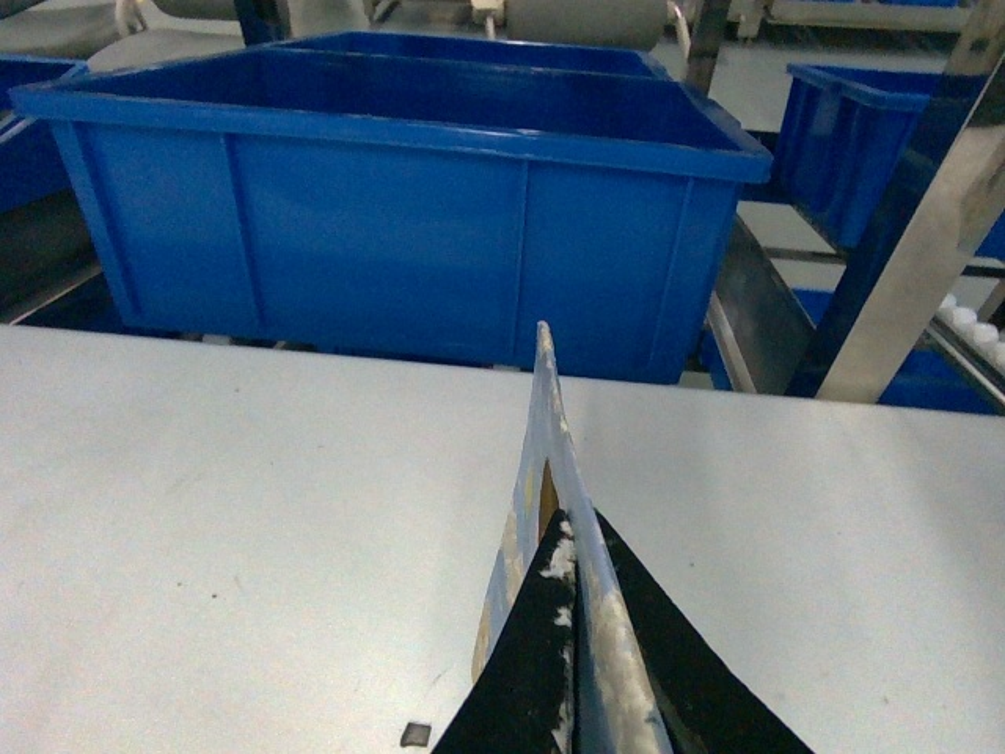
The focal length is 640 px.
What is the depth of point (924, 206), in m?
0.29
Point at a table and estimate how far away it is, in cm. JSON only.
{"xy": [236, 517], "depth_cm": 31.2}
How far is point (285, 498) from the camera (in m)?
0.32
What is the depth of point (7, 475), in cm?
32.4
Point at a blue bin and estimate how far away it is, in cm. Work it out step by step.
Pixel: (391, 203)
Edges: (63, 161), (731, 226)
Apparent span = √((731 - 63)² + (226 - 161)²) = 671 px
Real span ≈ 43.6 cm
Depth = focal length × real span / apparent span = 640 × 43.6 / 671 = 41.6 cm
